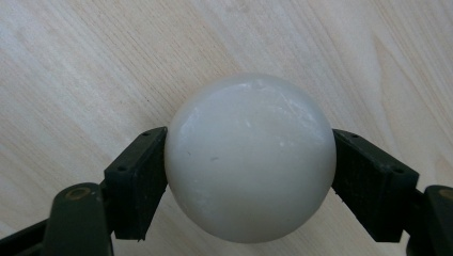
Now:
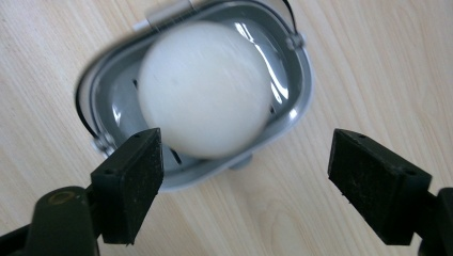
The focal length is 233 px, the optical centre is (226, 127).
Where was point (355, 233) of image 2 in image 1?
out of view
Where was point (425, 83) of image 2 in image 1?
out of view
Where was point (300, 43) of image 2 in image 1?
out of view
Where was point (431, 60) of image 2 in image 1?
out of view
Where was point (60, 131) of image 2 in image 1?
out of view
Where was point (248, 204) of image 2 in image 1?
out of view
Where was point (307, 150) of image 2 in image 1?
out of view
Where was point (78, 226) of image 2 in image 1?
on the gripper
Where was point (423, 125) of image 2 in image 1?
out of view
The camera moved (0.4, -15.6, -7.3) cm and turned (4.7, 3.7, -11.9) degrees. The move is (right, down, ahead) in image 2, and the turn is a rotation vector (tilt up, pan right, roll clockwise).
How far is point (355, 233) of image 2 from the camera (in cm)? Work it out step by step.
Match in image 1: out of view, so can't triangulate
Estimated depth: about 21.2 cm
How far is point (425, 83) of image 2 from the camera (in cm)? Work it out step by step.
Match in image 1: out of view, so can't triangulate
Estimated depth: about 20.9 cm
